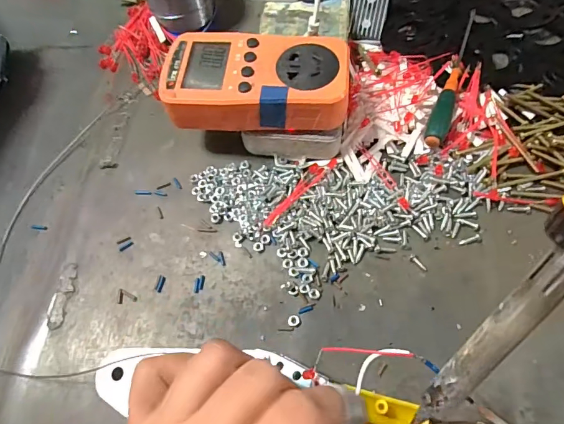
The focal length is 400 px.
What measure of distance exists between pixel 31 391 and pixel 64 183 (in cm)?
15.2

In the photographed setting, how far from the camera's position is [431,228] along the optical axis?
28.2 cm

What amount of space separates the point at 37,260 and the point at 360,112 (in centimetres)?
26.4

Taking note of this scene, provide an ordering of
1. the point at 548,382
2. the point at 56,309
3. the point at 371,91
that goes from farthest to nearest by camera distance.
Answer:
the point at 371,91 → the point at 56,309 → the point at 548,382

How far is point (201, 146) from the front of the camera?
32.2cm

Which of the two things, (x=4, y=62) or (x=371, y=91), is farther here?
(x=4, y=62)

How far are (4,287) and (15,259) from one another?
0.022 m

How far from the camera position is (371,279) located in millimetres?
270

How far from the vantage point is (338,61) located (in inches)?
10.52

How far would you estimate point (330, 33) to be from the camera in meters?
0.329

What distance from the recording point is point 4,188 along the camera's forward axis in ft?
1.027

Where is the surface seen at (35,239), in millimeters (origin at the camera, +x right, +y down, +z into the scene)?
(-181, 20, 291)

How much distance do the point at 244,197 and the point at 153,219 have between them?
7.0 centimetres

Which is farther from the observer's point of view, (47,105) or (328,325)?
(47,105)

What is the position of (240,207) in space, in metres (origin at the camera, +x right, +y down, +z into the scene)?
(-0.030, -0.003, 0.292)

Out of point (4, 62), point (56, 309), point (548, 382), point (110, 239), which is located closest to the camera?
point (548, 382)

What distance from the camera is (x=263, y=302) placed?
266 millimetres

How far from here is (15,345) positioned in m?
0.251

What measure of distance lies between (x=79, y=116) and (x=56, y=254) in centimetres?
12.8

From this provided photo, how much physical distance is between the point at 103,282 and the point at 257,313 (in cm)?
11.0

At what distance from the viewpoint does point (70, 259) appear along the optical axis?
0.283 m

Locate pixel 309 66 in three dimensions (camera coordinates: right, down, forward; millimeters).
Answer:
(18, -98, 268)

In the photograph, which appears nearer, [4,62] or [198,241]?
[198,241]
